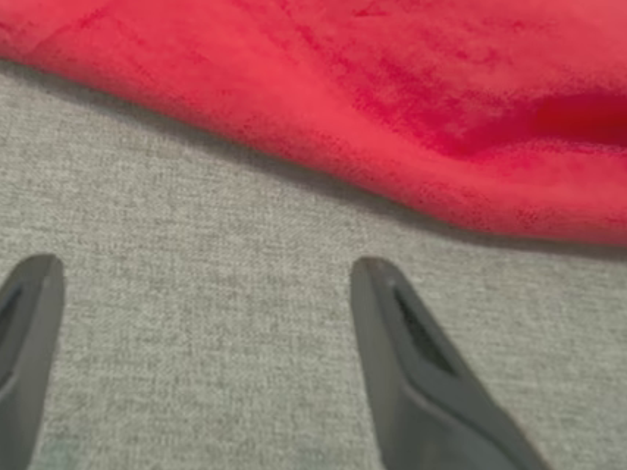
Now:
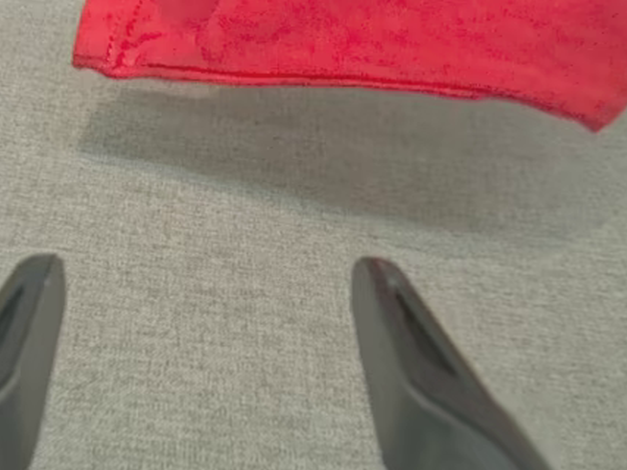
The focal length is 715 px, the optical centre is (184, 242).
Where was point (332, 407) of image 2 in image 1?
hidden
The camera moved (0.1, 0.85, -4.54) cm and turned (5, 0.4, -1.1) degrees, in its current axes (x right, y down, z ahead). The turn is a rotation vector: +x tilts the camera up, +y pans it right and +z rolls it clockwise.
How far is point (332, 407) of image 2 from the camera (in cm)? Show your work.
Same point in image 1: hidden, so can't triangulate
Depth by eye ≈ 18.2 cm
